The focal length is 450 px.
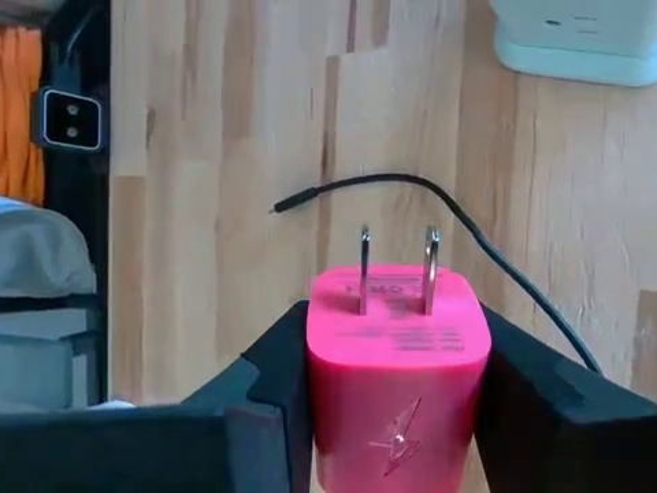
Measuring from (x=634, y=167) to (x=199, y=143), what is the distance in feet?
0.911

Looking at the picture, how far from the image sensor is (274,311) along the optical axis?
0.302m

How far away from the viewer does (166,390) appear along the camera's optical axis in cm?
36.5

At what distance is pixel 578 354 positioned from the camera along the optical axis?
202 millimetres

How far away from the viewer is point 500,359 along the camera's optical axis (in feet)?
0.246

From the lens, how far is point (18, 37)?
602 millimetres

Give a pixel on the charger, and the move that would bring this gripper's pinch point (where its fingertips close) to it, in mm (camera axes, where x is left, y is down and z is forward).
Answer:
[397,356], offset (6, 0, -33)

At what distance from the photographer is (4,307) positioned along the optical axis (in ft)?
2.152

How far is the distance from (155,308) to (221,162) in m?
0.135

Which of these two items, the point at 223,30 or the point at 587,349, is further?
the point at 223,30

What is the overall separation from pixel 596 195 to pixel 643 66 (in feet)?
0.184

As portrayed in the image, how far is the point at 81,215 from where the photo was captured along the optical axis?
1.903 ft

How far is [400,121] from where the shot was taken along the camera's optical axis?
0.249m

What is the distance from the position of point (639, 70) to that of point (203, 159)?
27.2 centimetres

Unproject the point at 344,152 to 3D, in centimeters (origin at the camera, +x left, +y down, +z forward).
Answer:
(-1.0, -5.6, 26.9)

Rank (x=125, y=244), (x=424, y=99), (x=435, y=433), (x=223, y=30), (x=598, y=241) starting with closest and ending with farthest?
(x=435, y=433) < (x=598, y=241) < (x=424, y=99) < (x=223, y=30) < (x=125, y=244)

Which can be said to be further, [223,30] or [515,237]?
[223,30]

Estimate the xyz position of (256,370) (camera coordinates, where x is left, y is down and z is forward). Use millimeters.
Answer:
(11, 20, 72)
